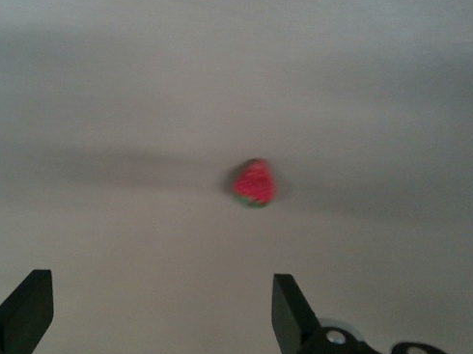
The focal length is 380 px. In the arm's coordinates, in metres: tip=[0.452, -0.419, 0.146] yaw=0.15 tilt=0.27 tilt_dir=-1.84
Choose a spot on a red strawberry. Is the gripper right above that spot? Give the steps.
Red strawberry: at (254, 183)
Going straight down, the gripper lands at: (193, 168)
Offset right in the image ≈ 0.048 m
Offset up in the image ≈ -0.005 m
Image right, in the arm's axes = (cos(yaw), sin(yaw)) = (cos(0.15), sin(0.15)) = (0.989, 0.149)
Image up, in the arm's axes = (-sin(yaw), cos(yaw)) = (-0.149, 0.989)
Move = offset right × image right + offset up × image up = 0.048 × (0.989, 0.149) + (-0.005) × (-0.149, 0.989) = (0.048, 0.002) m
New position = tip + move = (0.452, -0.419) + (0.048, 0.002) = (0.500, -0.417) m
Distance to move = √(0.048² + 0.002²) = 0.048 m
Lined up (within 0.02 m)? 0.048 ≥ 0.02, so no
